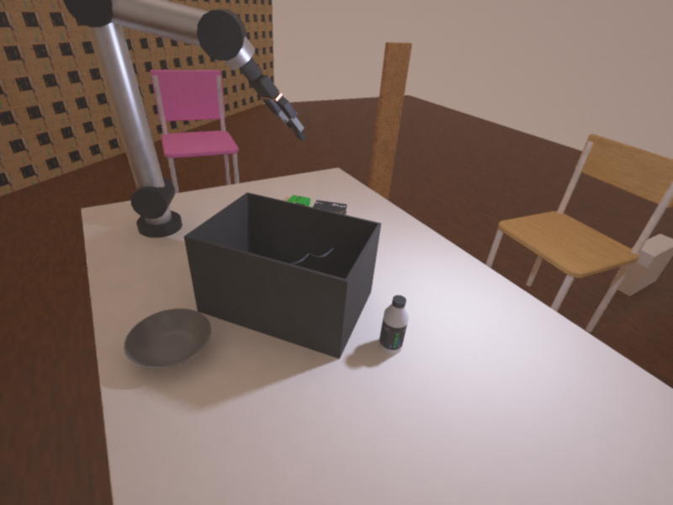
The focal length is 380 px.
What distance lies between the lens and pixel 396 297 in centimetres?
82.0

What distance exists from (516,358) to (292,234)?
63.9 cm

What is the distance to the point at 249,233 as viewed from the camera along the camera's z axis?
1088mm

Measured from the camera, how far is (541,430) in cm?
73.5

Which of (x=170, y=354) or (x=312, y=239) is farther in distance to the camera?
(x=312, y=239)

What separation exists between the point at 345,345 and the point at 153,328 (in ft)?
1.449

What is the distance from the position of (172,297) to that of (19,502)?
0.792 metres

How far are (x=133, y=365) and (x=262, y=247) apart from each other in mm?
452

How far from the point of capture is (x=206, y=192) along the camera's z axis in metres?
1.517

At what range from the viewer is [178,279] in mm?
1046

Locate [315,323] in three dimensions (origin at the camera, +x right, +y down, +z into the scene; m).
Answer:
(-0.047, 0.154, 0.819)

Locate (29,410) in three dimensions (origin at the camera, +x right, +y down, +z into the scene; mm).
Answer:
(-1083, 557, 1334)

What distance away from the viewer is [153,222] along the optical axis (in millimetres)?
1211

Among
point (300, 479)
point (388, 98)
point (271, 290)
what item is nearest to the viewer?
point (300, 479)

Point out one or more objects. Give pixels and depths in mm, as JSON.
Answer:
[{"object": "bottle", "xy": [394, 326], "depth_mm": 822}, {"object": "bowl", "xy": [167, 338], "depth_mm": 862}]

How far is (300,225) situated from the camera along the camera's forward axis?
1018mm

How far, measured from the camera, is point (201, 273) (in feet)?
2.844

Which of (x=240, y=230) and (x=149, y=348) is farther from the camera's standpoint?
(x=240, y=230)
